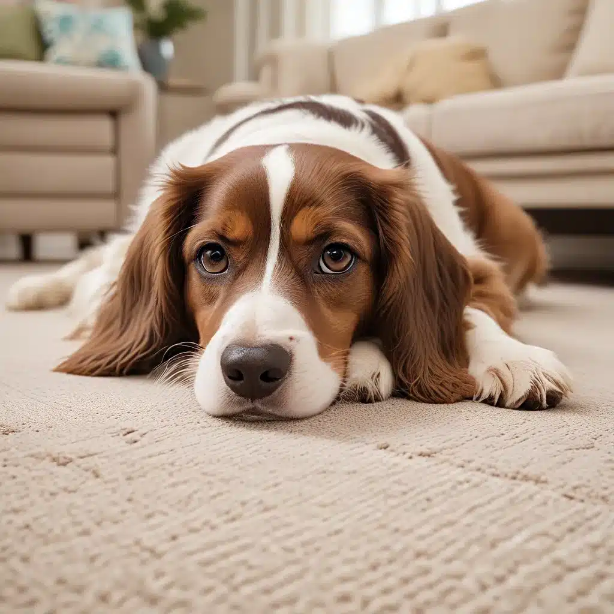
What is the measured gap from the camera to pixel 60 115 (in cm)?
472

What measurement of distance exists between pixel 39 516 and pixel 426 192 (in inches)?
55.5

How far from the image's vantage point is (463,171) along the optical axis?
2.62m

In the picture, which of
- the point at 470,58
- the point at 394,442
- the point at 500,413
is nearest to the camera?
the point at 394,442

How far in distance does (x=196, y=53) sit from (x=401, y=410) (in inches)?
308

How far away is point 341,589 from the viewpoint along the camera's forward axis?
2.15ft

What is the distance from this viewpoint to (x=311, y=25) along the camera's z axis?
7824mm

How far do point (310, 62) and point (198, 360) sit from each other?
4.91m

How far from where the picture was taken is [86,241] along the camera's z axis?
5.59m

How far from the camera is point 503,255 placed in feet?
8.79

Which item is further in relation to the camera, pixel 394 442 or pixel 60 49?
pixel 60 49

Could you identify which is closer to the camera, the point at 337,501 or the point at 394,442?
the point at 337,501

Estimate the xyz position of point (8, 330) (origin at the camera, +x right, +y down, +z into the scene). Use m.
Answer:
(-0.89, 0.07, 2.18)

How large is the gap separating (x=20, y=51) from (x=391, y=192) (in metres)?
4.79

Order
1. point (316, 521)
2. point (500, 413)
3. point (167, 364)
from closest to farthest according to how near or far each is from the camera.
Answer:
point (316, 521)
point (500, 413)
point (167, 364)

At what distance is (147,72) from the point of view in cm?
724

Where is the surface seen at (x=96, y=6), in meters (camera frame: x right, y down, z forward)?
(-2.26, -3.22, 7.87)

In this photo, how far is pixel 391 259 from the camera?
1503mm

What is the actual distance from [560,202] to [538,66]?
5.41ft

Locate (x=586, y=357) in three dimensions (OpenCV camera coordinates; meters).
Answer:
(0.71, 0.13, 1.87)

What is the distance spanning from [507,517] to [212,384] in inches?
22.1

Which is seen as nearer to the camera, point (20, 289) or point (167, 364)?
point (167, 364)

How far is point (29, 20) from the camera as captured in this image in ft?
18.3
